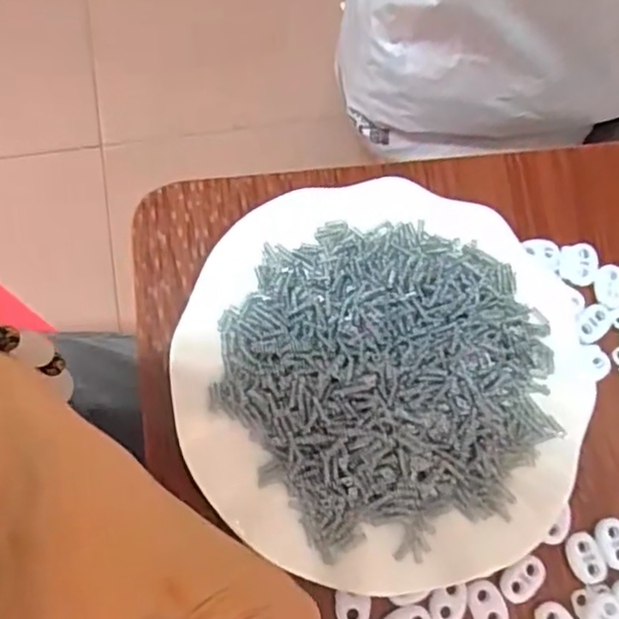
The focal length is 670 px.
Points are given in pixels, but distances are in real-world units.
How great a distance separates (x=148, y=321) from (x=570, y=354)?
0.670 feet

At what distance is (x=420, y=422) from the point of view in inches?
11.80

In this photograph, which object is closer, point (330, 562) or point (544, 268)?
point (330, 562)

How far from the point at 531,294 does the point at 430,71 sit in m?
0.439

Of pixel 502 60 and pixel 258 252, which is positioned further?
pixel 502 60

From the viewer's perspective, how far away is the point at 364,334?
0.316 meters

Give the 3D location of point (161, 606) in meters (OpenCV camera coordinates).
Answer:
(-0.033, 0.067, 0.149)

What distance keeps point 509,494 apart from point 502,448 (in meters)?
0.020

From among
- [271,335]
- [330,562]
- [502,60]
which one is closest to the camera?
[330,562]

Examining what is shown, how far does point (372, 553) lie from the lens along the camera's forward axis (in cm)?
28.4

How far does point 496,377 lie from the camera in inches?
12.07

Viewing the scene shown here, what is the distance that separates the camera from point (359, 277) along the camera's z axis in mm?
325

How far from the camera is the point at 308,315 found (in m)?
0.317

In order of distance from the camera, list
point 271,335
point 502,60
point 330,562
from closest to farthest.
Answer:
point 330,562, point 271,335, point 502,60

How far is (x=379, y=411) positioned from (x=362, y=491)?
0.036 m

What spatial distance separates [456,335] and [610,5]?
0.378 metres

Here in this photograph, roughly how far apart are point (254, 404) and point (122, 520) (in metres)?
0.148

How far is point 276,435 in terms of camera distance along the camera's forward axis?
0.985ft

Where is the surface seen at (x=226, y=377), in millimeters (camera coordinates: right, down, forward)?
(-38, 31, 304)

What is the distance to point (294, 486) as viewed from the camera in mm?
293

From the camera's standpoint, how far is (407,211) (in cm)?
33.3

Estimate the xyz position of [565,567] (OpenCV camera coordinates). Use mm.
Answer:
(117, 117, 301)

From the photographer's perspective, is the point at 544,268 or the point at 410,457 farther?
the point at 544,268
